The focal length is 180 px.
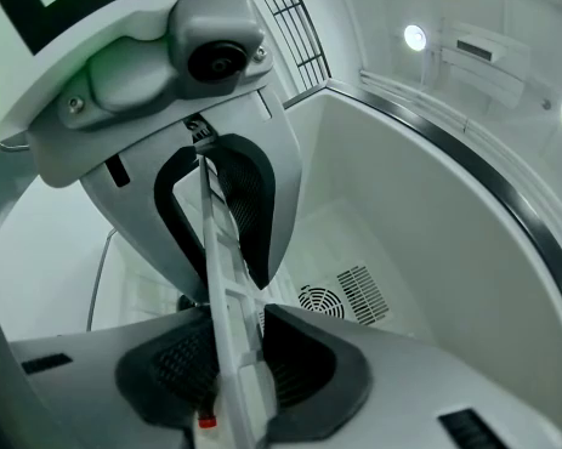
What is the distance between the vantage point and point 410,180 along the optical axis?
0.147 metres

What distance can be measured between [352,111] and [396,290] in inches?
9.81

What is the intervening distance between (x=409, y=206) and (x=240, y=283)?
0.173 meters

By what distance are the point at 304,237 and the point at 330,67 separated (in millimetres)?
5046

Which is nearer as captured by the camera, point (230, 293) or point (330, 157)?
point (230, 293)

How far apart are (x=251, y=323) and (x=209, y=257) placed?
41 millimetres

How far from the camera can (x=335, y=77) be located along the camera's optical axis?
3.754 metres

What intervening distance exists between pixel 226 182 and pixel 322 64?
5015 millimetres

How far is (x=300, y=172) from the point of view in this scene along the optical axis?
0.374ft

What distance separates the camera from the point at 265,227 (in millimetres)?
115

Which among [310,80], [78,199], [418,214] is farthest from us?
[310,80]

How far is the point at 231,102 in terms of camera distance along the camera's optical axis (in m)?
0.084

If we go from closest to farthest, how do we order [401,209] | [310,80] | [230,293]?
1. [230,293]
2. [401,209]
3. [310,80]

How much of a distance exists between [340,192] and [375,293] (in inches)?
7.06

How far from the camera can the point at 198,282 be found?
9.9 centimetres

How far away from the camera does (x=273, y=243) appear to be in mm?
119

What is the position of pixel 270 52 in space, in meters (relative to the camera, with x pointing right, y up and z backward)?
(-0.002, 0.086, -0.071)

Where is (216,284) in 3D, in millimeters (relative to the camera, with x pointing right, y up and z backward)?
(-28, -27, -76)

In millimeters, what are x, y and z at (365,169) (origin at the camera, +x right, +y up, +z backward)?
(105, 66, -214)

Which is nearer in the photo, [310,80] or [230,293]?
[230,293]

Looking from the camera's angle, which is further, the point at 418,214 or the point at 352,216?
the point at 352,216

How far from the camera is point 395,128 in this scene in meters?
0.131

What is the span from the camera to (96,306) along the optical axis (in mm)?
167
